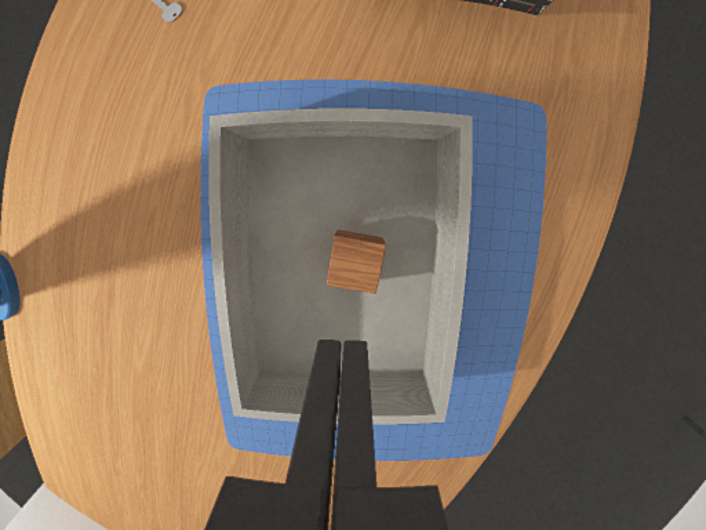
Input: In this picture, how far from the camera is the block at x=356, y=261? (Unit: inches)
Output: 9.1 inches
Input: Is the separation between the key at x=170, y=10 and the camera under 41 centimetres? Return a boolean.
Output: true
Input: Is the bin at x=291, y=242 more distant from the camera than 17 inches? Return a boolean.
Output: false
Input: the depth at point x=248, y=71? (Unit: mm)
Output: 237 millimetres
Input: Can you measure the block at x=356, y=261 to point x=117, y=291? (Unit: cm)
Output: 24.7 centimetres
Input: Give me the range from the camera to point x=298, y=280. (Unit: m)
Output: 0.272 metres
